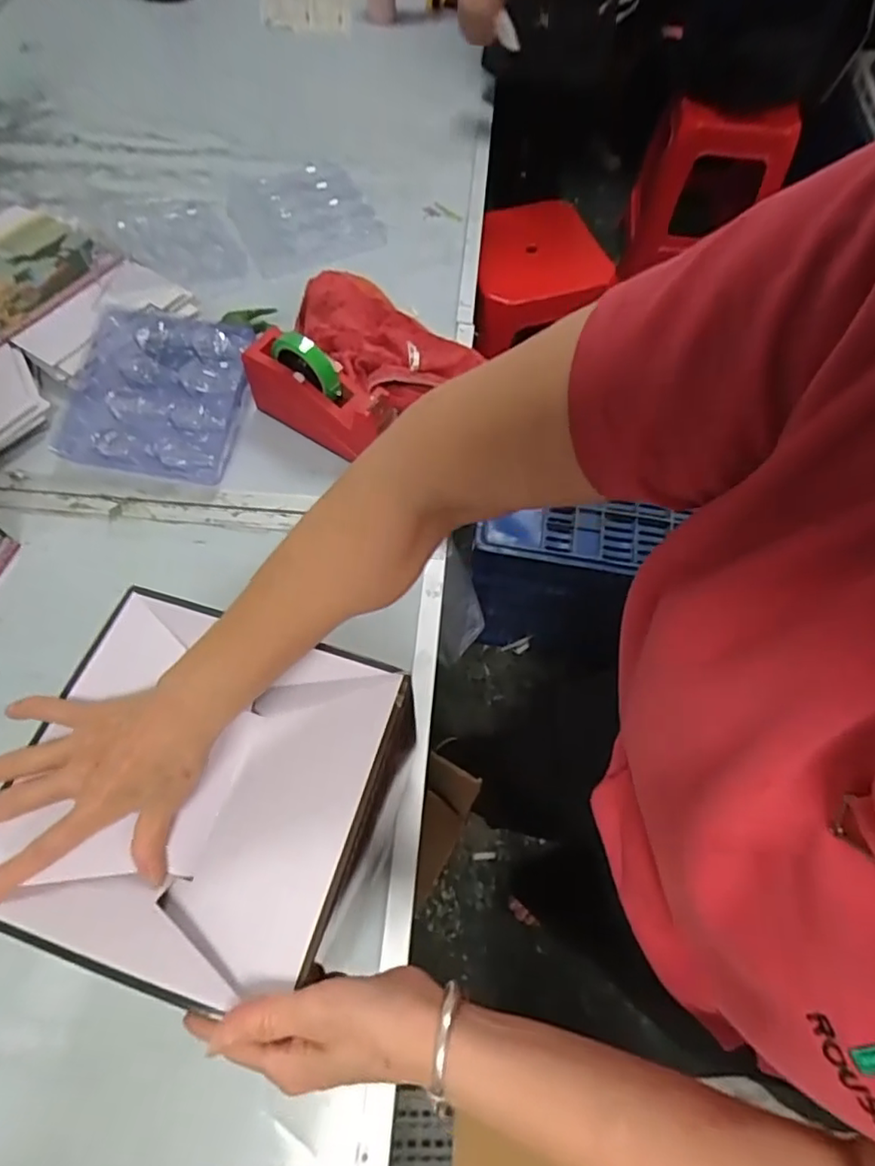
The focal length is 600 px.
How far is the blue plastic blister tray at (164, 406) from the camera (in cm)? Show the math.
Endpoints: (75, 379), (242, 413)
Physical size ≈ 22.3 cm
Apparent size = √((242 − 75)² + (413 − 379)²) = 170 px
Depth = focal length × physical size ÷ apparent size = 600 × 22.3 ÷ 170 = 78.7 cm
